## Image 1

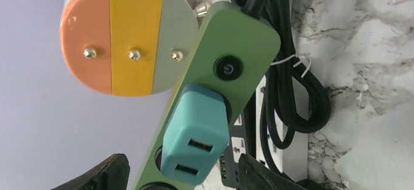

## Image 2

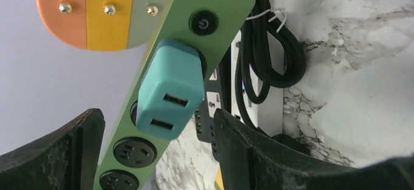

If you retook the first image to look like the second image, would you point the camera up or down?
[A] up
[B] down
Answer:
B
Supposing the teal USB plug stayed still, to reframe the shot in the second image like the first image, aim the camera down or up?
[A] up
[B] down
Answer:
A
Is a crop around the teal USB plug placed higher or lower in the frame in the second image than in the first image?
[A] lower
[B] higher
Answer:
B
